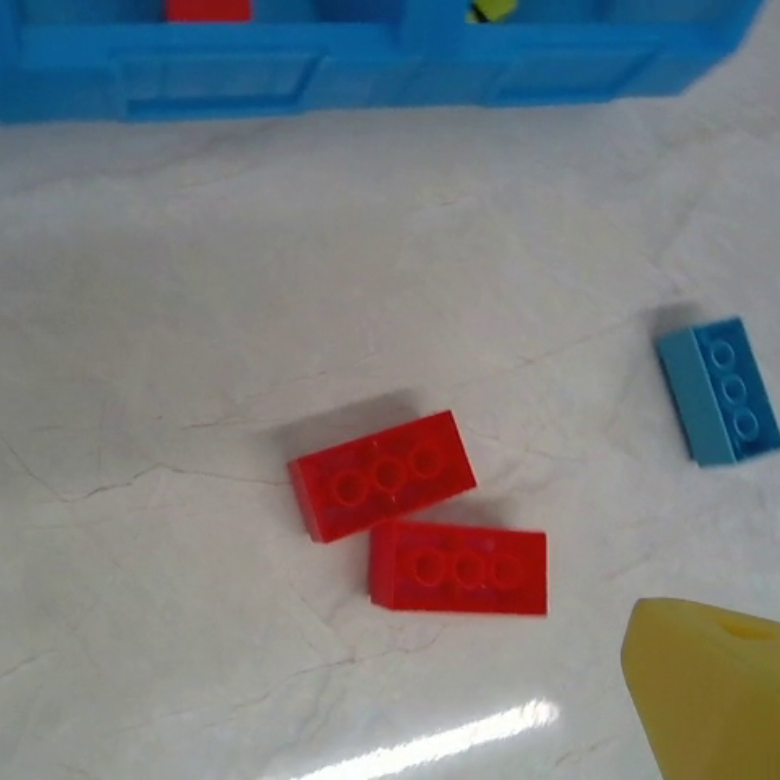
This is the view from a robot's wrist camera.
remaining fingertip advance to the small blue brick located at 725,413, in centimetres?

18.2 centimetres

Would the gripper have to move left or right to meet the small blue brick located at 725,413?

Right

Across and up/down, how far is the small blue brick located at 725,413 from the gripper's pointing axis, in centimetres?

Right: 19.1 centimetres, down: 6.1 centimetres

